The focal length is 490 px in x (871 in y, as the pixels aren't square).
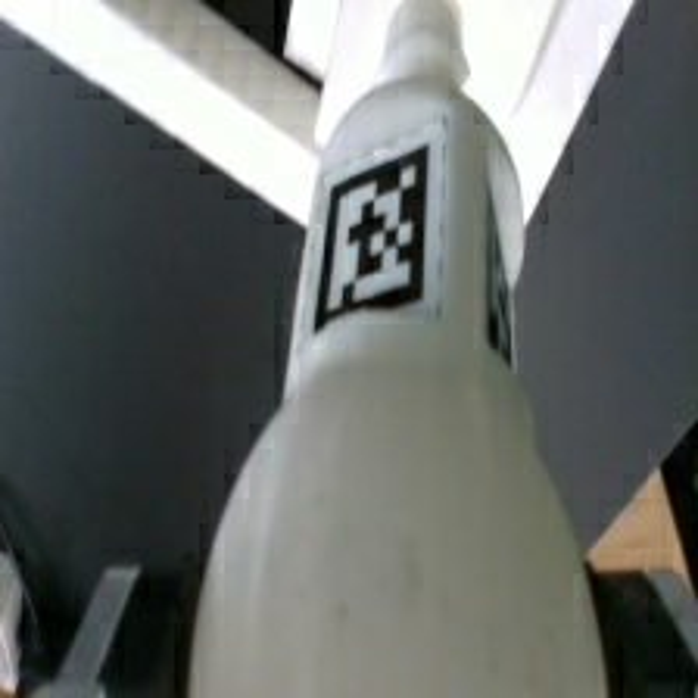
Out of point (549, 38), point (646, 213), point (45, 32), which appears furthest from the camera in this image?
point (646, 213)

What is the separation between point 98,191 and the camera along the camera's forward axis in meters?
0.254

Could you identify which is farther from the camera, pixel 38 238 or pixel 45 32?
pixel 38 238

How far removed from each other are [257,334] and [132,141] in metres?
0.085

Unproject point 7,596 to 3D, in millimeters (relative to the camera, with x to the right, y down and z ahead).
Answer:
(-284, 117, 403)

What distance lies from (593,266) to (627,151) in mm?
37

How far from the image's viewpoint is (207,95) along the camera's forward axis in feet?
0.644

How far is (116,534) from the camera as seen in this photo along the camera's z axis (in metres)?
0.381

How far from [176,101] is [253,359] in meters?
0.110

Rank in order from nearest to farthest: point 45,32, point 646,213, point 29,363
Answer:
point 45,32
point 646,213
point 29,363

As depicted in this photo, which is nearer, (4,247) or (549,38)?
(549,38)

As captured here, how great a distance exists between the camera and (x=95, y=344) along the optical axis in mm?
299

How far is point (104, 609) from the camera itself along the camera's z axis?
0.083m

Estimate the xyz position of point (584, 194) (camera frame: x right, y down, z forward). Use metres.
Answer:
(0.108, -0.039, 0.232)

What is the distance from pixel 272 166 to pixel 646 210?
0.174 m

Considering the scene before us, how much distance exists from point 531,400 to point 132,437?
0.257 meters

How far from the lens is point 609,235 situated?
240 mm

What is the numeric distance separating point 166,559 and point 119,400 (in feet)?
0.337

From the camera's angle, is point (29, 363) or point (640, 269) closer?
point (640, 269)

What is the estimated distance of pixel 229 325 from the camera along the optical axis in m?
0.281

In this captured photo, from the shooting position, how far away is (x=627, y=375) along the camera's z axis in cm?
27.5

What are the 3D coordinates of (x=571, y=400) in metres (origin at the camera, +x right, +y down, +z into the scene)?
(0.125, 0.018, 0.285)

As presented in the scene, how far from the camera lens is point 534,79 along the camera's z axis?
17.7cm
